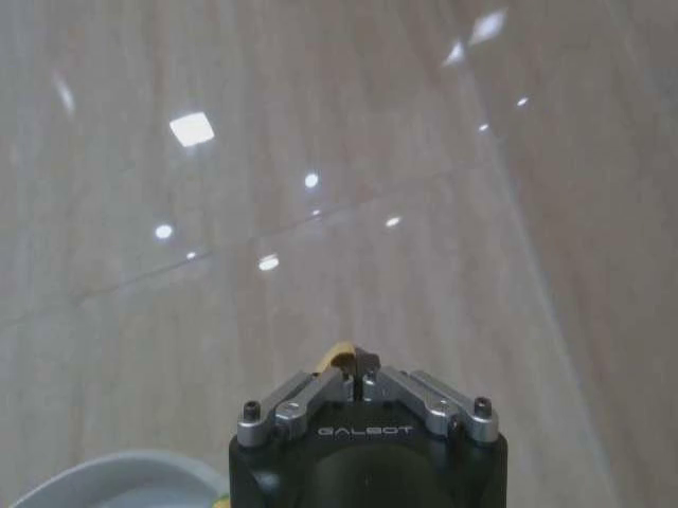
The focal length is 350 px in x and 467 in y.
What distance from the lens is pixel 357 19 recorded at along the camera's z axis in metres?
0.623

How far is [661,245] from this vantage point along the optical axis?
1.070ft

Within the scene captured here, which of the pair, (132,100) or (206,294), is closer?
(206,294)

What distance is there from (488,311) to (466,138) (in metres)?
0.219

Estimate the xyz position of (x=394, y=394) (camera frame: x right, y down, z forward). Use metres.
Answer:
(0.024, 0.045, 0.151)

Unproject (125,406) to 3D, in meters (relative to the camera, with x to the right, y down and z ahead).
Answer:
(-0.312, 0.163, 0.492)

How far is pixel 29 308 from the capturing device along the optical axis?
0.526m

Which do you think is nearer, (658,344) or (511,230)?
(658,344)

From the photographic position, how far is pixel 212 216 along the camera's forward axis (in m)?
0.550

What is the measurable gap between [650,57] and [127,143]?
27.87 inches

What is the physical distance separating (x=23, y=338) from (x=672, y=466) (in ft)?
2.823

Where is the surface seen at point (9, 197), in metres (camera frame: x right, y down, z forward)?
(-0.556, -0.076, 0.568)

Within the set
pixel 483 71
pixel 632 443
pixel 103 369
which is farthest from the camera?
pixel 483 71

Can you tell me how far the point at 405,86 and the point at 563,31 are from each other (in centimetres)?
24.8

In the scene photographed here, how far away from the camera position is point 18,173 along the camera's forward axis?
1.897ft

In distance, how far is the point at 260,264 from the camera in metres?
0.532

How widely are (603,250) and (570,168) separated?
8.4 centimetres

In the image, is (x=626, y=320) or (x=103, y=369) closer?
(x=626, y=320)

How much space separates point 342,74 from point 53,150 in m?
0.512

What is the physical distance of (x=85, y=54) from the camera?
0.627 m

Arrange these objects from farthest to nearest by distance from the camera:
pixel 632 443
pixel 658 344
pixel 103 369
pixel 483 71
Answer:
pixel 483 71
pixel 103 369
pixel 632 443
pixel 658 344

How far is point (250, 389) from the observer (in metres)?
0.495

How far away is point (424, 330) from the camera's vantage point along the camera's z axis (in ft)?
1.672
